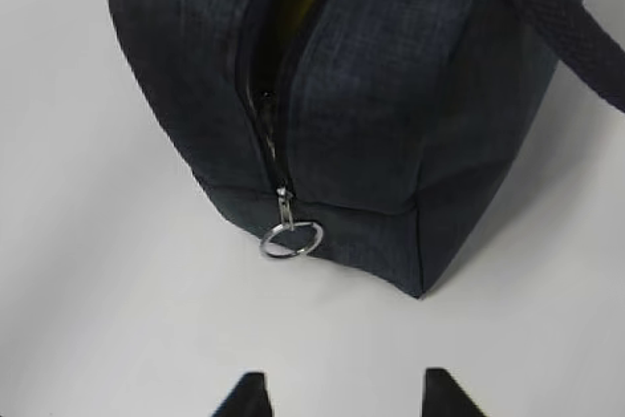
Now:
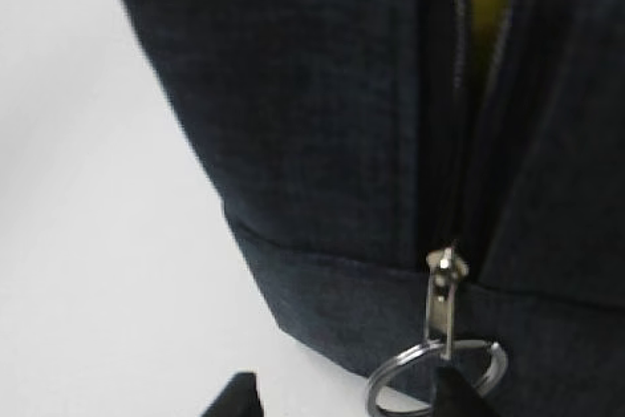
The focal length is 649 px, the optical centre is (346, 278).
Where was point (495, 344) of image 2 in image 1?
[314, 223]
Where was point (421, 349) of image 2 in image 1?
[282, 227]
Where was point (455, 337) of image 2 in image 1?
[294, 221]
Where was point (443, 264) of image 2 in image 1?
[282, 193]
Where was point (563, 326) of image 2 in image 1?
[334, 215]
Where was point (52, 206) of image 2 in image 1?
[68, 141]
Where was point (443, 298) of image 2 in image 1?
[285, 205]
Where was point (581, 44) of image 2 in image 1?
[295, 139]
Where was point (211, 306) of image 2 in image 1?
[181, 204]
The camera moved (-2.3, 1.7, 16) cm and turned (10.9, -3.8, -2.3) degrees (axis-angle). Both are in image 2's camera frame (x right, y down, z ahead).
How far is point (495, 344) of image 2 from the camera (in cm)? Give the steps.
Match in image 1: (314, 223)
Lens distortion: small
Corrected for the turn = (314, 223) rotated by (-10.9, 3.8, 2.3) degrees = (357, 346)
Parallax in x = 357 − 495 = -138 px
Pixels from centre = 357 − 346 = 11 px
Depth = (focal length × move right − pixels from centre × move ahead) / parallax = (649 × (-2.3) − 11 × 16) / (-138) = (-1492.7 − 176) / (-138) = -1668.7 / (-138) = 12.1 cm
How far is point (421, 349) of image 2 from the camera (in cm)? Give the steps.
Match in image 1: (282, 227)
Lens distortion: small
Corrected for the turn = (282, 227) rotated by (-10.9, 3.8, 2.3) degrees = (325, 349)
Parallax in x = 325 − 421 = -96 px
Pixels from centre = 325 − 346 = -21 px
Depth = (focal length × move right − pixels from centre × move ahead) / parallax = (649 × (-2.3) − (-21) × 16) / (-96) = (-1492.7 − (-336)) / (-96) = -1156.7 / (-96) = 12.0 cm
